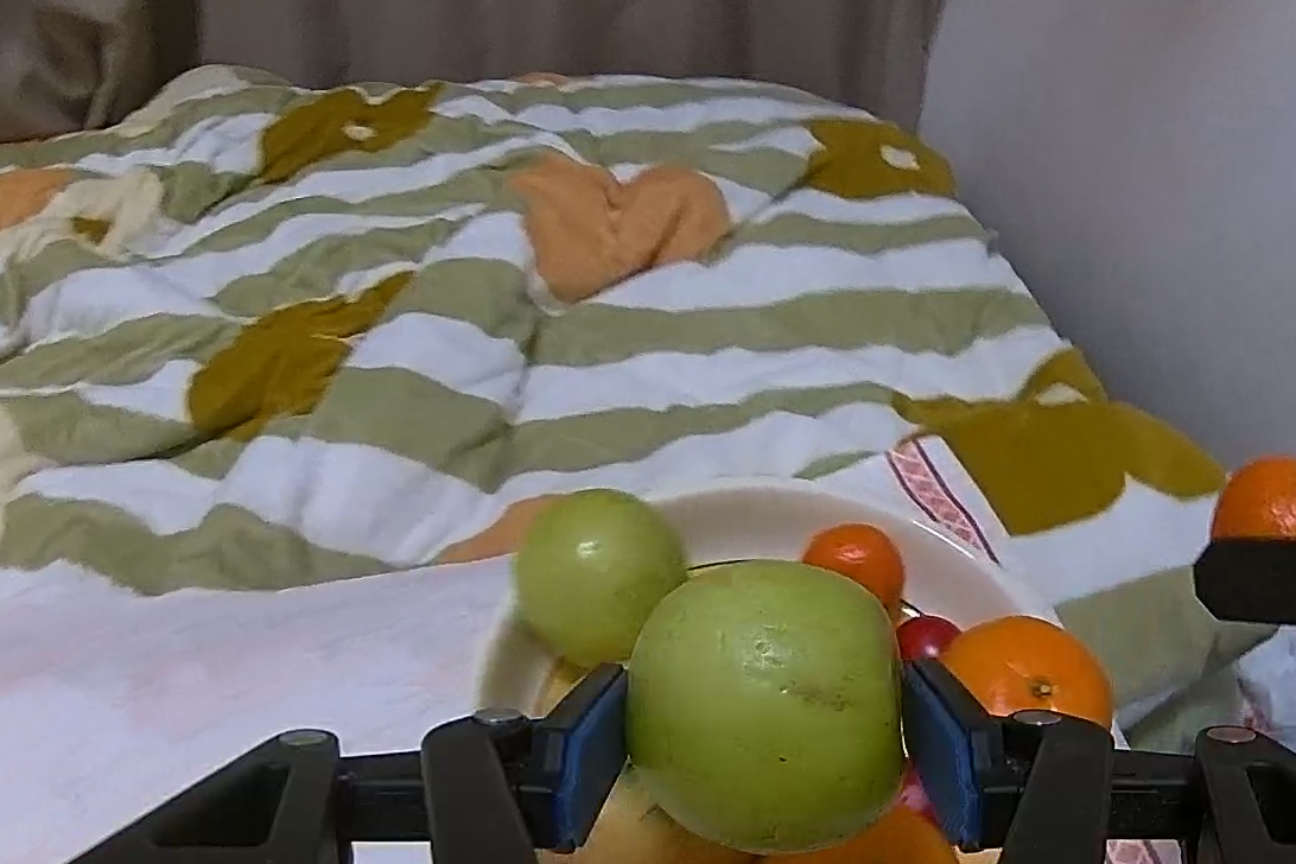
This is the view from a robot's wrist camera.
Prompt: Ignore everything else; how wide is the green apple @ (767, 694)? I need it in m.
Response: 0.042

Prompt: What's the depth of the orange @ (1017, 662) in this frame? I need it in m.
Response: 0.245

